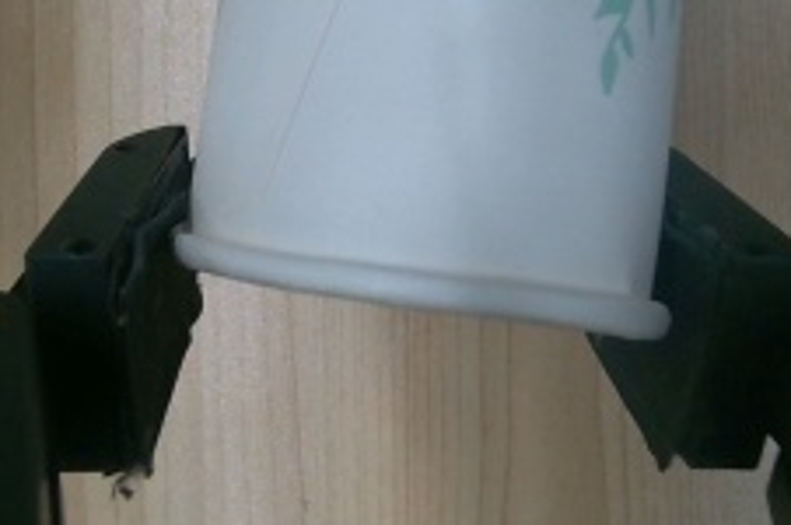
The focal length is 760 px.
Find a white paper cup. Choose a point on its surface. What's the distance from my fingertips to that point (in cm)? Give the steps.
Where the fingertips would meet: pixel (403, 209), depth ≈ 11.2 cm
White paper cup: pixel (442, 85), depth ≈ 6.9 cm
Ahead = object depth − fingertip depth = 6.9 − 11.2 = -4.3 cm
Right of the fingertips ≈ 0.0 cm
Down from the fingertips ≈ -1.2 cm
Total distance = √(ahead² + right² + down²) = √((-4.3)² + 0.0² + (-1.2)²) = 4.5 cm
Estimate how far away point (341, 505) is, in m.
0.171
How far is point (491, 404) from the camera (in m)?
0.166
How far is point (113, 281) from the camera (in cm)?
7.6
